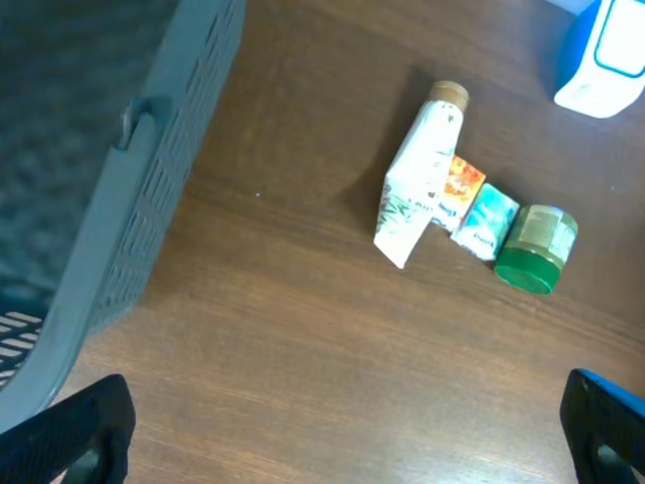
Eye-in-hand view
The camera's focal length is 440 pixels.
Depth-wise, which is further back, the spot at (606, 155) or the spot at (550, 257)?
spot at (606, 155)
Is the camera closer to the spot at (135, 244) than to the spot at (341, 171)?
Yes.
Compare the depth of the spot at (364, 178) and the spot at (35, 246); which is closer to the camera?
spot at (35, 246)
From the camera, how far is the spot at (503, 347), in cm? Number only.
49.4
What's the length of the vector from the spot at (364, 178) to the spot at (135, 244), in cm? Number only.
26.9
